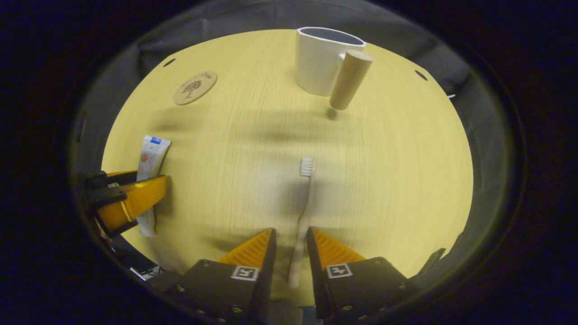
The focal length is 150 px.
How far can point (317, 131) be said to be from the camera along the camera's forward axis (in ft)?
0.52

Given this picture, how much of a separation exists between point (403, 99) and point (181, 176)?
38.4cm

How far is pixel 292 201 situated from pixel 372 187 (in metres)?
0.09

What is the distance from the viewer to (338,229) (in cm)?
13.7

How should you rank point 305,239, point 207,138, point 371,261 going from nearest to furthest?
point 371,261 → point 305,239 → point 207,138

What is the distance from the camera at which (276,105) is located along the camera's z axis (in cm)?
16.6

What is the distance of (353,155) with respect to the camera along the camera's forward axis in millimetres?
154

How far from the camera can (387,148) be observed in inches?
6.16

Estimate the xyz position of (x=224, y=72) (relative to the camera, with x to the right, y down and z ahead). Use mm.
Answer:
(-114, -183, 181)

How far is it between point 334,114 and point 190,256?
0.945 ft

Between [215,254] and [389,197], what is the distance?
0.23 meters

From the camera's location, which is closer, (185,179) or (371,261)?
(371,261)

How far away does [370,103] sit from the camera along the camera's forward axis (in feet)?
0.56

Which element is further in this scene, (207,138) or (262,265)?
(207,138)

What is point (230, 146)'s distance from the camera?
0.506ft

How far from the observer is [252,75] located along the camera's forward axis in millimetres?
179

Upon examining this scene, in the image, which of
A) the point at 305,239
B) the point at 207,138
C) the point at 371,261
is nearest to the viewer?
the point at 371,261

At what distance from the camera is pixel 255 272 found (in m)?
0.06

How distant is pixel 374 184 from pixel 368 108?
12.0cm

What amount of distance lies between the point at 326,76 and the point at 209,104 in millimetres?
162

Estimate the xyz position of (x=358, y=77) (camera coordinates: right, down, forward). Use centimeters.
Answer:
(5.6, -8.2, 8.8)

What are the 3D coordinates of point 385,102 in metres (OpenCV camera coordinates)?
(0.153, -0.116, 0.173)
